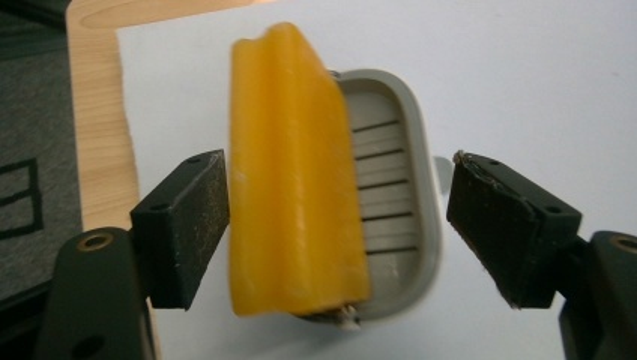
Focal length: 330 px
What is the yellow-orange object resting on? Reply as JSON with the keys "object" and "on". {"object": "yellow-orange object", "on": "grey slatted dish"}
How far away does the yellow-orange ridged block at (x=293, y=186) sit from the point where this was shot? around 10.7 cm
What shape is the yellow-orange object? A long block with ridges
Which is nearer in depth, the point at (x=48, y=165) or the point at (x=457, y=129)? the point at (x=457, y=129)
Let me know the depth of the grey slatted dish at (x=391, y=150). around 17.3 cm
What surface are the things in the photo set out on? They are on a white sheet laid over a light wooden table.
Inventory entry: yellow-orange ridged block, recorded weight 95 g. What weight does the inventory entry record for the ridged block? The inventory entry records a weight of 95 g.
